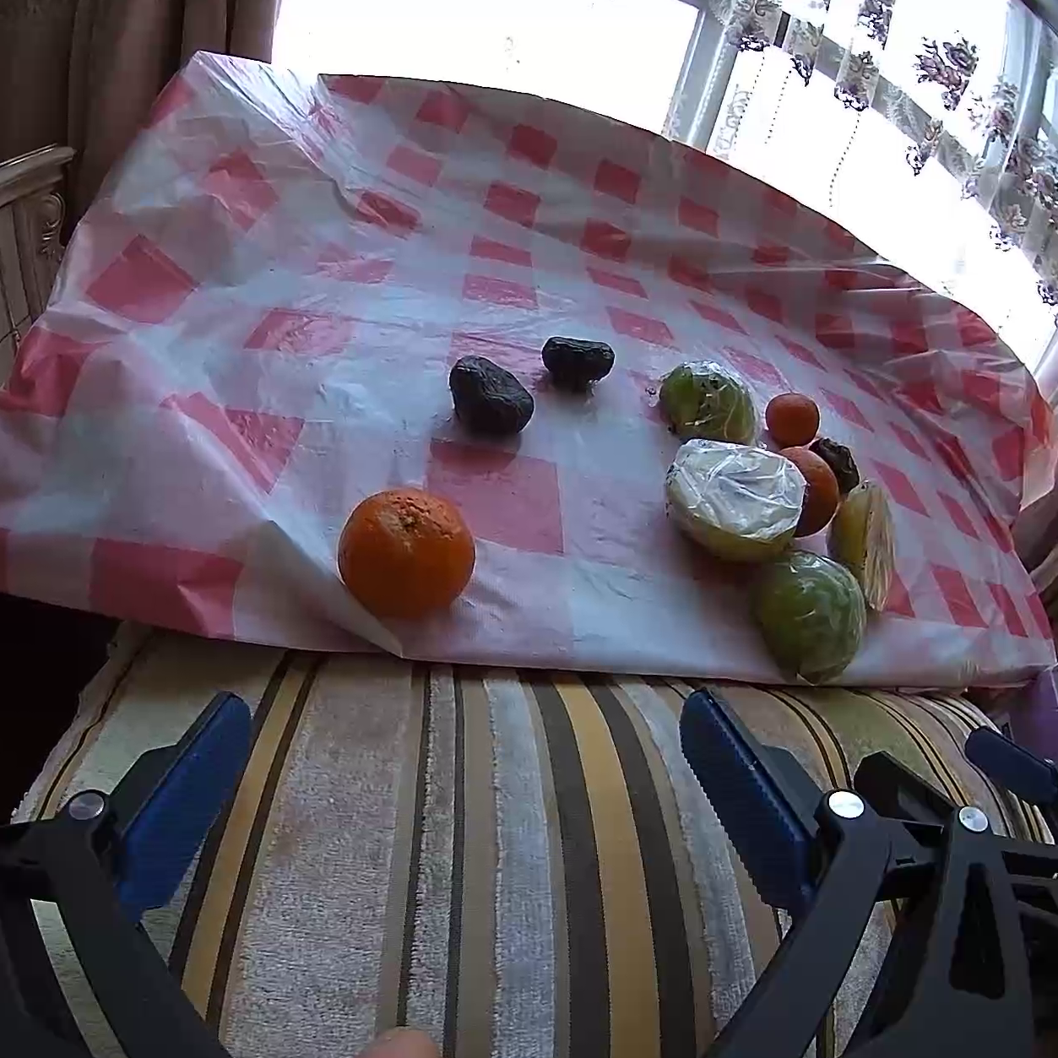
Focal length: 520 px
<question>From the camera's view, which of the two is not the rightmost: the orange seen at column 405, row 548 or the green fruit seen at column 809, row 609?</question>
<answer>the orange</answer>
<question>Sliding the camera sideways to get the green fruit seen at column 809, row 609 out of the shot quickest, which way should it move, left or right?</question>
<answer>left</answer>
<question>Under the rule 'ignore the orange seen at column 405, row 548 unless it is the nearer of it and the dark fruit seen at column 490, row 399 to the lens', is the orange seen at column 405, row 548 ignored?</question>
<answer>no</answer>
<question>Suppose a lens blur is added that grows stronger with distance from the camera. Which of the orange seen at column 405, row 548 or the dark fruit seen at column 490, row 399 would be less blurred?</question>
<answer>the orange</answer>
